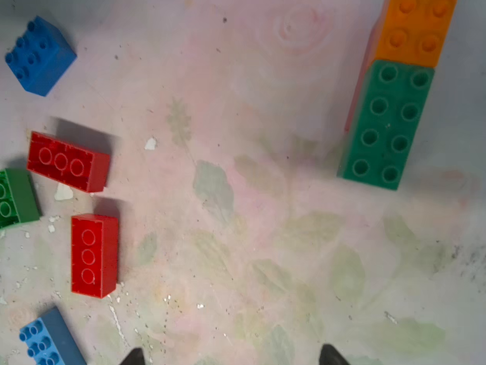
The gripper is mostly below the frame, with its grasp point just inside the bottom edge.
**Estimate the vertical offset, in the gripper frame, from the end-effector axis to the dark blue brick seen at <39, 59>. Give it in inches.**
up: 3.7

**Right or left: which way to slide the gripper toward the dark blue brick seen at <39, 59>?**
left

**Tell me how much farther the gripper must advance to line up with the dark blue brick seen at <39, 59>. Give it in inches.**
7.2

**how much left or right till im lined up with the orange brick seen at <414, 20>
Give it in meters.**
right: 0.102

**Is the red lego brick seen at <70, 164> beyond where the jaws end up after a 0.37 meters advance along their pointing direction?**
No

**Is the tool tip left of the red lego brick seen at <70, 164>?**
No

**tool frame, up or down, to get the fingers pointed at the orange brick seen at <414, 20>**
up

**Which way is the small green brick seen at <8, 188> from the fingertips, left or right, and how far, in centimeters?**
left: 20.3

